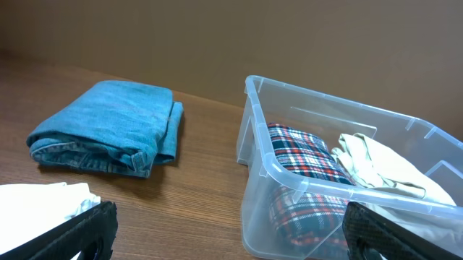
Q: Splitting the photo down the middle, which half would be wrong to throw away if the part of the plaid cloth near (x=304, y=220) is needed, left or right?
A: right
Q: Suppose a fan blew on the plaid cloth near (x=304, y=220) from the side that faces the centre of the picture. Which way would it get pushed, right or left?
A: right
